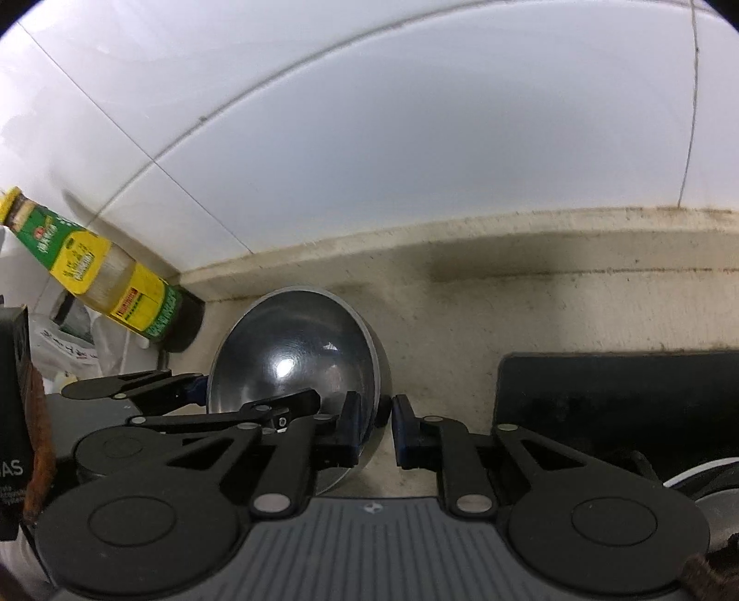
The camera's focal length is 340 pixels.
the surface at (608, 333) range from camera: 17 cm
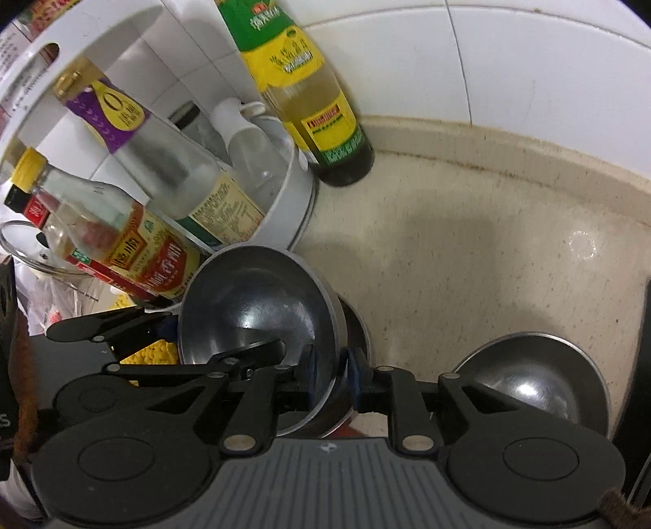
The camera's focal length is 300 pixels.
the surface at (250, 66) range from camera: 20 cm
